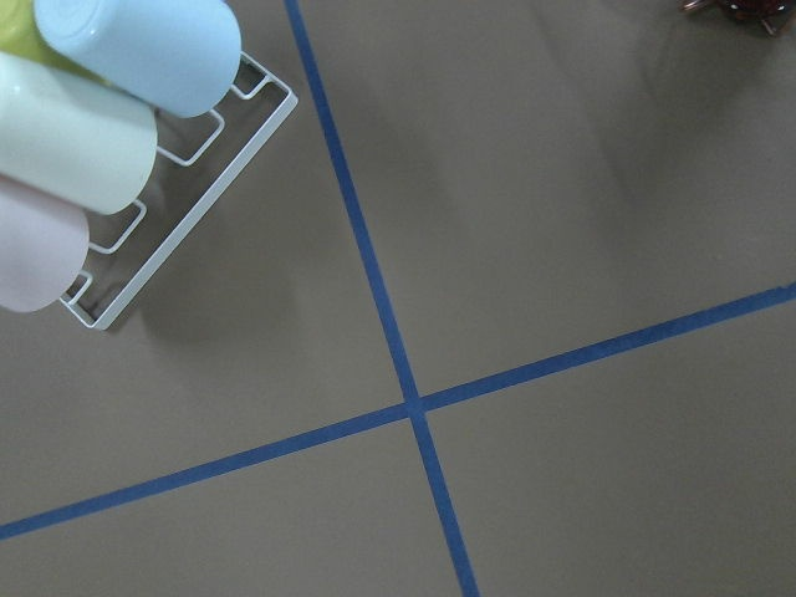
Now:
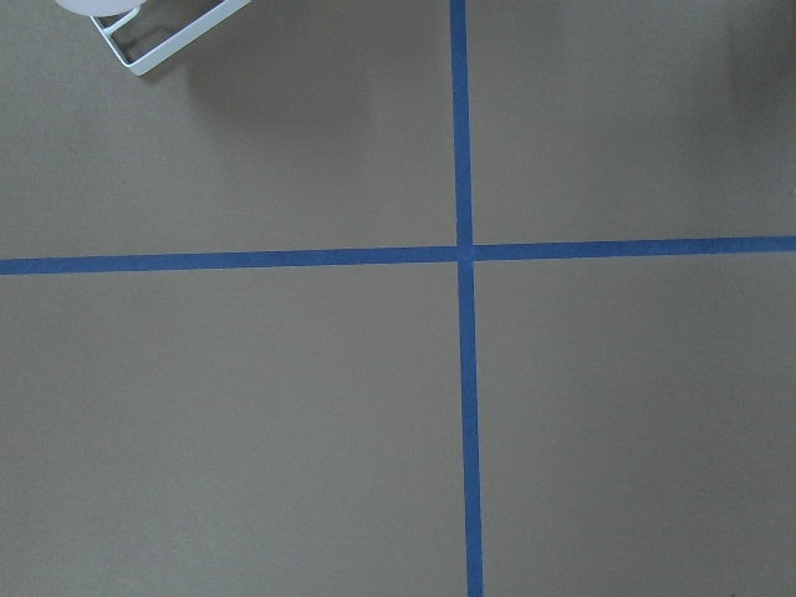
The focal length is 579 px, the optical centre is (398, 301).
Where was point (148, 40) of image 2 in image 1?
[108, 297]
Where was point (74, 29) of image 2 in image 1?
[49, 306]
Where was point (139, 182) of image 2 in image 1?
[119, 420]
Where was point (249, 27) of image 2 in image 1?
[184, 263]
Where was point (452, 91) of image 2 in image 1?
[364, 264]
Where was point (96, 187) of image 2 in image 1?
[85, 435]
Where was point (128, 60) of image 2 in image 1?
[93, 319]
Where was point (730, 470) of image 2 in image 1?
[760, 568]
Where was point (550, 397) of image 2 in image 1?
[539, 532]
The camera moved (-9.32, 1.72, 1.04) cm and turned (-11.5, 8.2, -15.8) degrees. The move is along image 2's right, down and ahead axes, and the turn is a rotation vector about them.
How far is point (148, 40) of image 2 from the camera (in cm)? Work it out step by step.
In image 1: (108, 297)
Lens distortion: small
With the camera's turn undone = (108, 297) rotated by (11.5, -8.2, 15.8) degrees = (14, 72)
Disparity in x = 14 - 148 = -134 px
Pixels from centre = 14 - 398 = -384 px
Depth = (focal length · move right - pixels from centre · move ahead) / disparity = (579 · (-9.32) - (-384) · 1.04) / (-134) = (-5396.28 - (-399.36)) / (-134) = -4996.92 / (-134) = 37.3 cm
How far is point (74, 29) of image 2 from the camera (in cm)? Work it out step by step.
In image 1: (49, 306)
Lens distortion: small
With the camera's turn undone = (49, 306) rotated by (11.5, -8.2, 15.8) degrees = (-60, 61)
Disparity in x = -60 - 74 = -134 px
Pixels from centre = -60 - 398 = -458 px
Depth = (focal length · move right - pixels from centre · move ahead) / disparity = (579 · (-9.32) - (-458) · 1.04) / (-134) = (-5396.28 - (-476.32)) / (-134) = -4919.96 / (-134) = 36.7 cm
